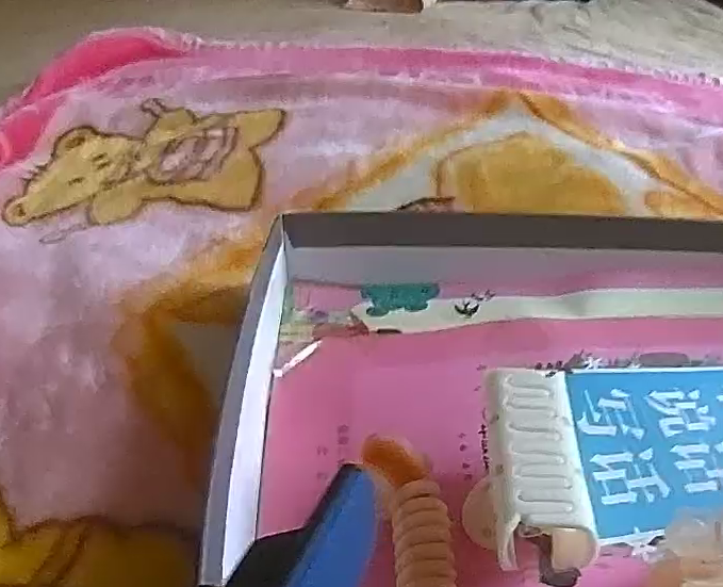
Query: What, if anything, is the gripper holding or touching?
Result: The ribbed, pale gripper finger appears to be resting against the edge of a blue item with white Chinese characters.
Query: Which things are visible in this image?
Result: Patterned pink blanket, shallow open box, blue item with white Chinese characters, ribbed pale gripper parts, blue and black object
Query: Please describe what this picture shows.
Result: A shallow open box with a pink interior rests on a pink blanket decorated with cartoon bears, and ribbed, pale gripper parts reach into it beside a blue item bearing white Chinese characters.
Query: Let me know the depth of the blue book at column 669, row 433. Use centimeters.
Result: 22.6 cm
